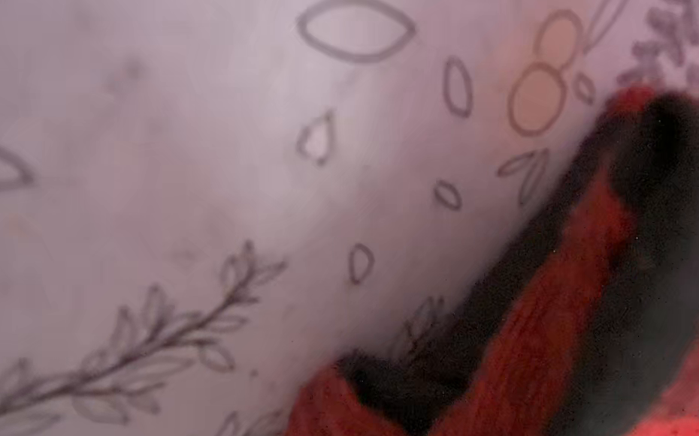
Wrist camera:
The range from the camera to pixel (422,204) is 6 centimetres.
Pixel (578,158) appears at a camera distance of 7 centimetres.
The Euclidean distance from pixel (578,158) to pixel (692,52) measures 2 centimetres.
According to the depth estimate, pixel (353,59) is 5 centimetres from the camera.
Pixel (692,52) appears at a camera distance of 6 centimetres.
